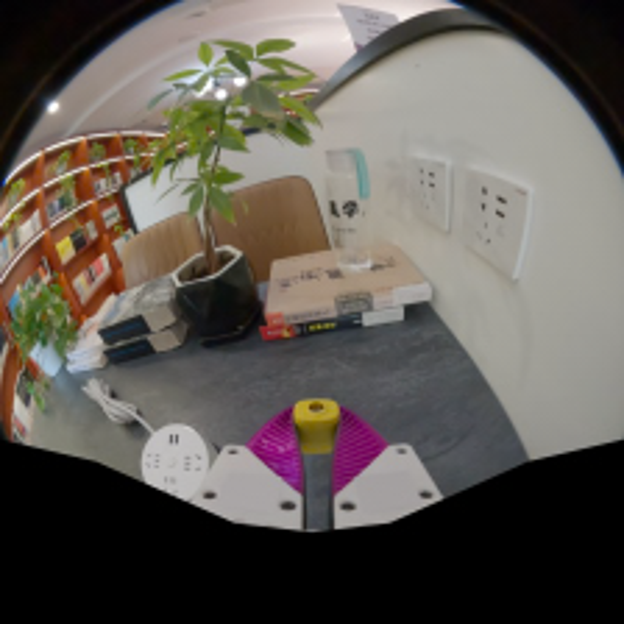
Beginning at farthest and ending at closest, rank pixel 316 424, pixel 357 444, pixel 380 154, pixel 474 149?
1. pixel 380 154
2. pixel 474 149
3. pixel 316 424
4. pixel 357 444

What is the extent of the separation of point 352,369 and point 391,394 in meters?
0.059

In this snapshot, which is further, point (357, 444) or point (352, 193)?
point (352, 193)

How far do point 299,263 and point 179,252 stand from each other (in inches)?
24.21

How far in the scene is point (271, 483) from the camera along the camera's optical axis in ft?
0.240

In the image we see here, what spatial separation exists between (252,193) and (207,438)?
806 millimetres

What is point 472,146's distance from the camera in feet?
0.504

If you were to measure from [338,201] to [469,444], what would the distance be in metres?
0.334

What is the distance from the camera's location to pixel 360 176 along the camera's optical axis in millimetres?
276

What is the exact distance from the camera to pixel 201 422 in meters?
0.260

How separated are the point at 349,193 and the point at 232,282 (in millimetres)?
198

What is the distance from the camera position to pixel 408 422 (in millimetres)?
222

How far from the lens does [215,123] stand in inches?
9.17

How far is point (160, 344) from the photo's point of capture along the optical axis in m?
0.368

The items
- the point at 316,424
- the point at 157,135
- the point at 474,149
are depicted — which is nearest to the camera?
the point at 316,424

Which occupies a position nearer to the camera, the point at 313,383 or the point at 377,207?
the point at 313,383

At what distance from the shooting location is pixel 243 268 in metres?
0.339

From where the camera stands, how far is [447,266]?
283 millimetres

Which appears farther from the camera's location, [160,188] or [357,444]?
[160,188]

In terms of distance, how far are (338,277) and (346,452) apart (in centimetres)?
29.8

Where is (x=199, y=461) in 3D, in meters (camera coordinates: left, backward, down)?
(0.113, -0.189, 0.149)

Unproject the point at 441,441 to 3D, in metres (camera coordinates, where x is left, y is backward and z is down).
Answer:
(-0.130, -0.194, 0.132)

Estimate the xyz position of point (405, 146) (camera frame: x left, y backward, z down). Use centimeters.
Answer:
(-13.5, -27.5, -24.1)
